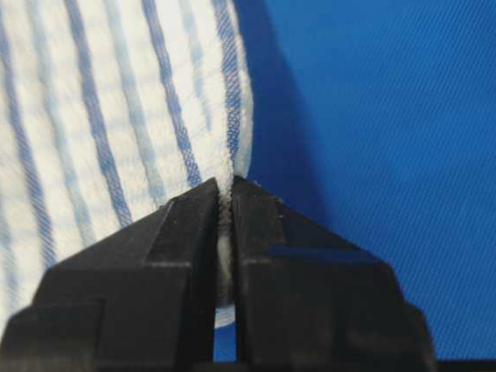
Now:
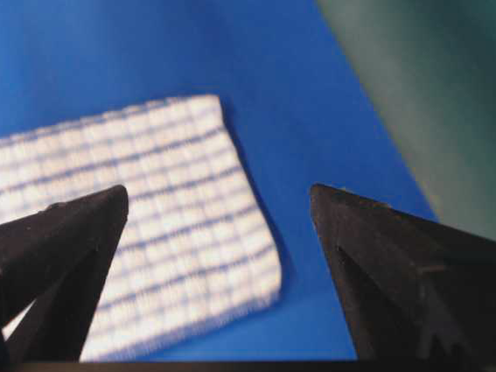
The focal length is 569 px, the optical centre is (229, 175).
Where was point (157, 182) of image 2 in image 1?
out of view
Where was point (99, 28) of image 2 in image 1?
out of view
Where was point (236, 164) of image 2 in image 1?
out of view
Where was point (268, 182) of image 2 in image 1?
out of view
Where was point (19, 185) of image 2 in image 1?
out of view
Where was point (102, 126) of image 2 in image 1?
out of view
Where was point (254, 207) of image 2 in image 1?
out of view
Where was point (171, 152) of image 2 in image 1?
out of view
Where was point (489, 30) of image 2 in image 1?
out of view
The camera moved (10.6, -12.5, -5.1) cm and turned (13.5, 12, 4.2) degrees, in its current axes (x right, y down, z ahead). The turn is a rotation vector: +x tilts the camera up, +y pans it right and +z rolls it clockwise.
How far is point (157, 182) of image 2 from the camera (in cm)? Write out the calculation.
In image 1: out of view, so can't triangulate
Estimated depth ≈ 33.3 cm
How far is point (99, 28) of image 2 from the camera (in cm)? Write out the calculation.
In image 1: out of view, so can't triangulate
Estimated depth ≈ 38.5 cm
